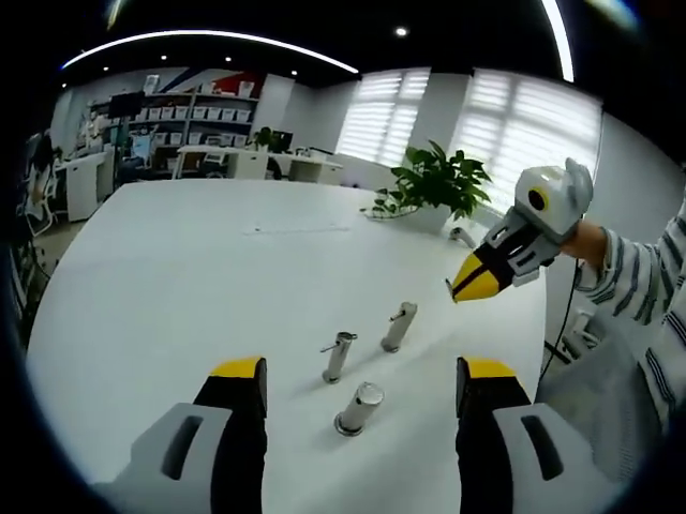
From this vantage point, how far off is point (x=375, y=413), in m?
About 0.180 m.
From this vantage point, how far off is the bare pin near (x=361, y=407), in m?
About 0.131 m.
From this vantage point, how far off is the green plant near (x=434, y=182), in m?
About 0.773 m.
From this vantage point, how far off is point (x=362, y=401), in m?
About 0.129 m.
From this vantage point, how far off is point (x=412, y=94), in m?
About 2.635 m.
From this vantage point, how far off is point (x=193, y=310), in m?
About 0.218 m.
